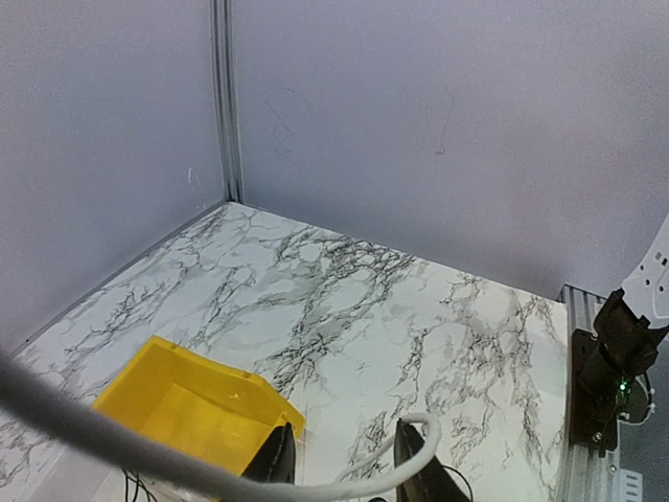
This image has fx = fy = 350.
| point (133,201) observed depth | 55.4 centimeters |
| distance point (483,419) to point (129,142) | 66.6 centimeters |
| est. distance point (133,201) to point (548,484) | 73.7 centimeters |
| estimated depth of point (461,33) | 42.8 centimeters |
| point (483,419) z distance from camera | 34.9 centimeters |
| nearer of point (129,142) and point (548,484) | point (548,484) |
